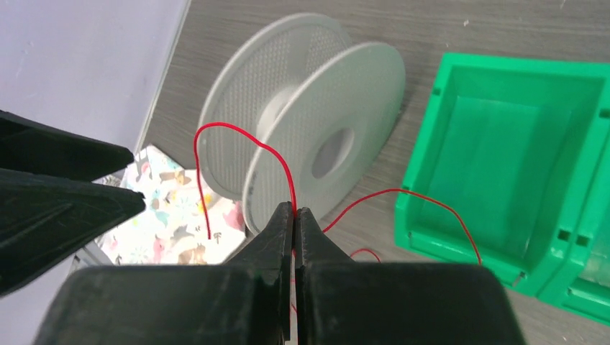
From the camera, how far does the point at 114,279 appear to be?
0.111 feet

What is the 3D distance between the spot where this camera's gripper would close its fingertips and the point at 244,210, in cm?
8.7

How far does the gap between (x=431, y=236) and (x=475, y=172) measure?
8.5 centimetres

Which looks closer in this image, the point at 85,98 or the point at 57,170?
the point at 57,170

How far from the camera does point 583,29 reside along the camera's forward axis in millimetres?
284

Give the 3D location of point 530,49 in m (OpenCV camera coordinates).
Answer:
(0.225, -0.125, 0.302)

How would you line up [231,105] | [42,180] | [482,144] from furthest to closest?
[482,144]
[231,105]
[42,180]

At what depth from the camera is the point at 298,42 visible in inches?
9.98

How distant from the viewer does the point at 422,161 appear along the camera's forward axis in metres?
0.266

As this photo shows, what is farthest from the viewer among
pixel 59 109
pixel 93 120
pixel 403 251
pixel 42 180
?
pixel 93 120

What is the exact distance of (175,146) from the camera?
21.09 inches

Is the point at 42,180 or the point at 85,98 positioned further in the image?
the point at 85,98

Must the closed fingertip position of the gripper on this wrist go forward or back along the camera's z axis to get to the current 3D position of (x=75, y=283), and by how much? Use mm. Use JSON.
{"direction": "back", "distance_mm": 116}

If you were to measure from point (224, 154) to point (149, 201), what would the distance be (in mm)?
333

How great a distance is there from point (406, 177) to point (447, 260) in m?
0.091

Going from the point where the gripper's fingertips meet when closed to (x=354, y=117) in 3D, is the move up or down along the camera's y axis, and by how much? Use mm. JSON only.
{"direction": "up", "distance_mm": 68}

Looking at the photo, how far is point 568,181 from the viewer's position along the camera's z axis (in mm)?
220

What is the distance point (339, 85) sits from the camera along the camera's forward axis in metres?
0.216

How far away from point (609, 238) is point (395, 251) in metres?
0.178

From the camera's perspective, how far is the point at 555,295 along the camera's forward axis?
0.238 meters

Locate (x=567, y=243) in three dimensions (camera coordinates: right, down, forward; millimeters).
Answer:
(183, 46, 212)

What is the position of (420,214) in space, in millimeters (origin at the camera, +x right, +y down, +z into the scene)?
(127, 41, 330)

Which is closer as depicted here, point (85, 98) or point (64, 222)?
point (64, 222)

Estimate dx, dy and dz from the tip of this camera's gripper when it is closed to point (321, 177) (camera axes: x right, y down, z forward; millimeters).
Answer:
(22, -17, 145)

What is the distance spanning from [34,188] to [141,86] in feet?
1.778

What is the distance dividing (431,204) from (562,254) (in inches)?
4.91

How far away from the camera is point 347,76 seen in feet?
0.711
